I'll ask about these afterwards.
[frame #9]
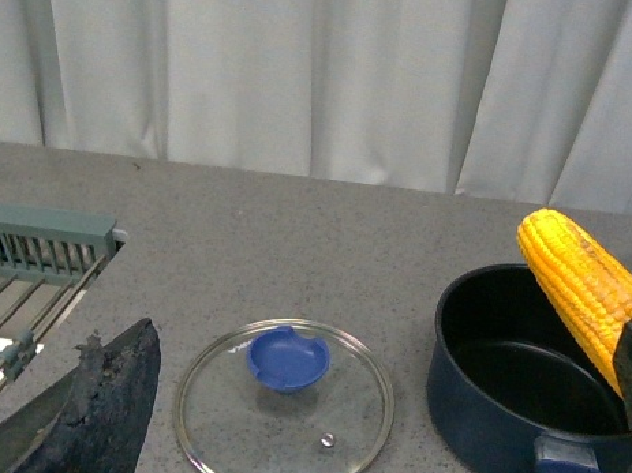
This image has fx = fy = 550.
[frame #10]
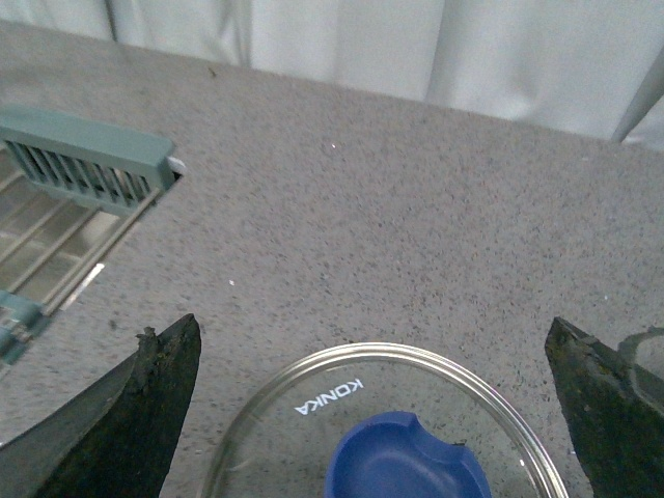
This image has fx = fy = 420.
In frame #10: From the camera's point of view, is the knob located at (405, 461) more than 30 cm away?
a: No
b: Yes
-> a
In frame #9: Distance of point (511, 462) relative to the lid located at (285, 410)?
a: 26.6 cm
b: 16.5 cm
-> b
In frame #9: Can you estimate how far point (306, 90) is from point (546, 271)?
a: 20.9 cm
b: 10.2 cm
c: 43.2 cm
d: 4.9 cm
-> c
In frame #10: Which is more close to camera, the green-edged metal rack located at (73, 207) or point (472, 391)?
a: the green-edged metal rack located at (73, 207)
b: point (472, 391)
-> b
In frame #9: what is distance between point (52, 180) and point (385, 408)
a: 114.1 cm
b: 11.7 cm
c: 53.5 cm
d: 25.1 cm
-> c
